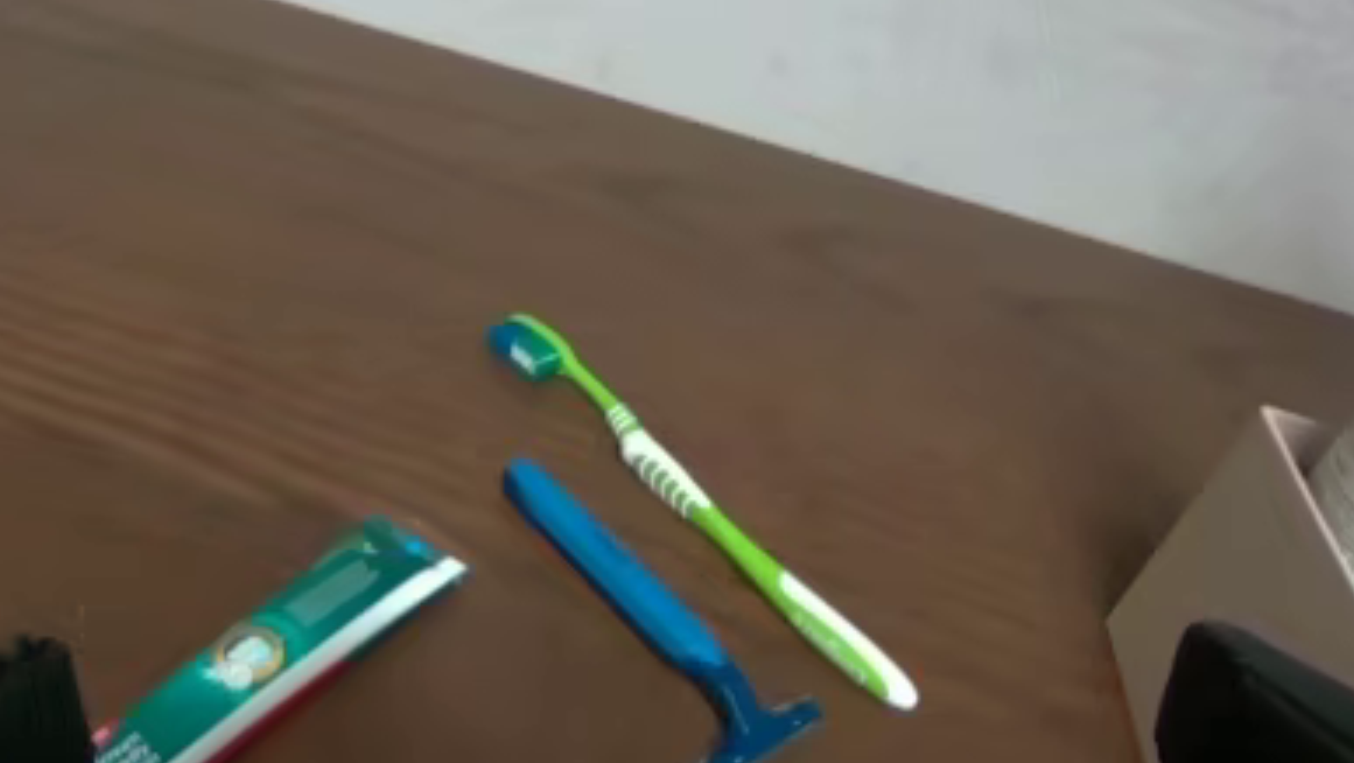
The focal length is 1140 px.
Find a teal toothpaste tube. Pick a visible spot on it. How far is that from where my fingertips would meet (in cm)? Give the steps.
Where the fingertips would meet: at (586, 689), depth ≈ 9.5 cm
Teal toothpaste tube: at (383, 575), depth ≈ 29.6 cm
Forward = object depth - fingertip depth = 29.6 - 9.5 = 20.1 cm
Right of the fingertips ≈ -5.5 cm
Down from the fingertips ≈ 4.1 cm
Total distance = √(forward² + right² + down²) = √(20.1² + (-5.5)² + 4.1²) = 21.2 cm
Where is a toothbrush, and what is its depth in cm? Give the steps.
Location: (530, 348)
Edges: (504, 322), (915, 702)
Span in the image = √((915 - 504)² + (702 - 322)²) = 560 px
Real span ≈ 18.2 cm
Depth = focal length × real span / span in the image = 1140 × 18.2 / 560 = 37.0 cm
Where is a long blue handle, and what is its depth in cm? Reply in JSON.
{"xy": [670, 628], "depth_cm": 30.0}
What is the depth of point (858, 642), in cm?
32.0
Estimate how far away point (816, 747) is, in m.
0.299
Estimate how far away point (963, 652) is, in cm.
33.9
